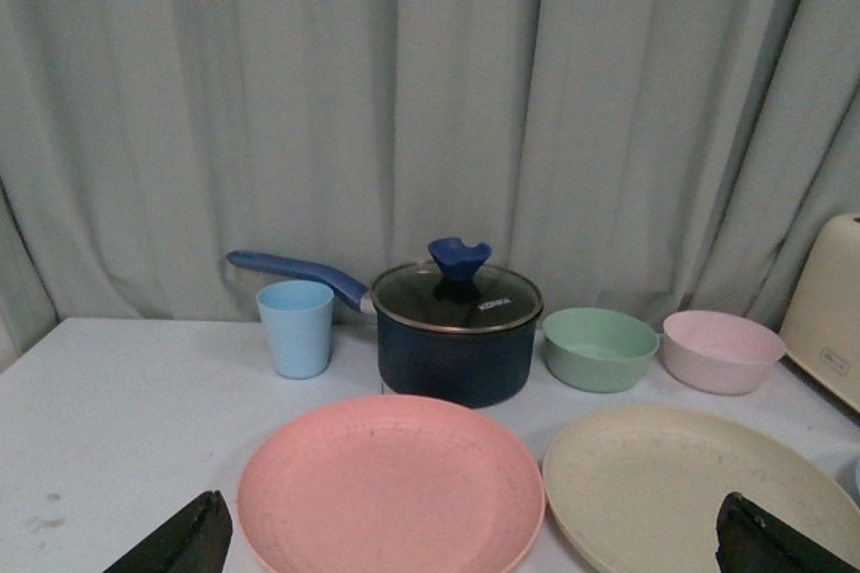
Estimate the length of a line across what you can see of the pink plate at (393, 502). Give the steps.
Real span: about 21.7 cm
Edges: (237, 505), (543, 505)
Apparent span = 543 - 237 = 306 px
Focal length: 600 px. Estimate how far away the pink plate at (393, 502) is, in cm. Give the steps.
Distance from the camera = focal length * real span / apparent span = 600 * 21.7 / 306 = 42.5 cm
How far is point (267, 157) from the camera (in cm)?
59.4
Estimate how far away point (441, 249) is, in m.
0.575
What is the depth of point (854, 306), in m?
0.574
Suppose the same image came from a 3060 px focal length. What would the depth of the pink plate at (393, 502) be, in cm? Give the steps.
Distance from the camera = focal length * real span / apparent span = 3060 * 21.7 / 306 = 217.0 cm
